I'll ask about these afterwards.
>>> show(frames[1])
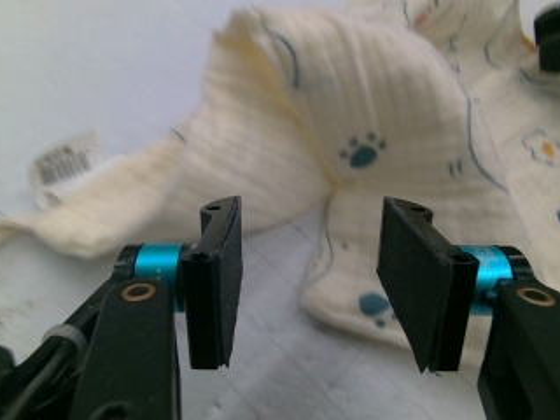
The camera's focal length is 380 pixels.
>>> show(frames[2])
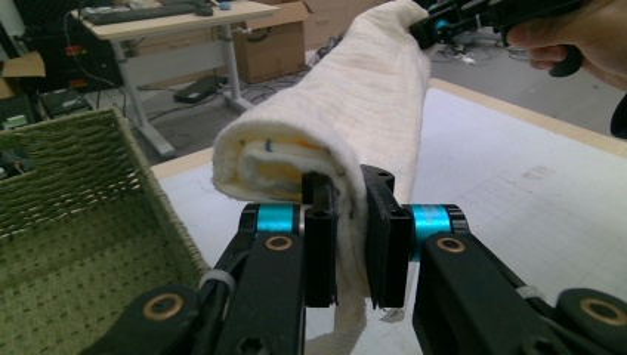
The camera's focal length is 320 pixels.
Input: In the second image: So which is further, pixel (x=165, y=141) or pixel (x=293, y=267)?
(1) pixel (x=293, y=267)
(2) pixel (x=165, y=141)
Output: 2
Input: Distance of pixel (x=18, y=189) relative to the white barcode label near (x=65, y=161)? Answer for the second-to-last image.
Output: 2.0 cm
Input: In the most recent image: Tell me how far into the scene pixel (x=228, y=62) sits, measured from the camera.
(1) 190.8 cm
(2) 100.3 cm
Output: 1
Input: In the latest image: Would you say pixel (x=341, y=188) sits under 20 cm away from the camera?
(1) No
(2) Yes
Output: 2
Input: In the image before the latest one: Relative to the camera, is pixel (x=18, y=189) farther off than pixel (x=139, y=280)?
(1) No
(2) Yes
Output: 2
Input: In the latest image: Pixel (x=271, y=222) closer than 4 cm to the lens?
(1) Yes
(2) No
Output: 2
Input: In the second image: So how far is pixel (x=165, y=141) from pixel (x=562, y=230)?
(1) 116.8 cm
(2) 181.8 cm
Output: 2
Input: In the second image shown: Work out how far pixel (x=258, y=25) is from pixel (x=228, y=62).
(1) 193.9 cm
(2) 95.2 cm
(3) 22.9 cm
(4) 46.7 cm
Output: 4
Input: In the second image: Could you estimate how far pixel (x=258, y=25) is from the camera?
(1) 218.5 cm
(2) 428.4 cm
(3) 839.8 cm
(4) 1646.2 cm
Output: 1
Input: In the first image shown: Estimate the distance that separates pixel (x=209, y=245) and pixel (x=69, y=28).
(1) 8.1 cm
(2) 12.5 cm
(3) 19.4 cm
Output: 3
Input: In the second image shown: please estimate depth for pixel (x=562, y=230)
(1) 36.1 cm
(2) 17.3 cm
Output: 1
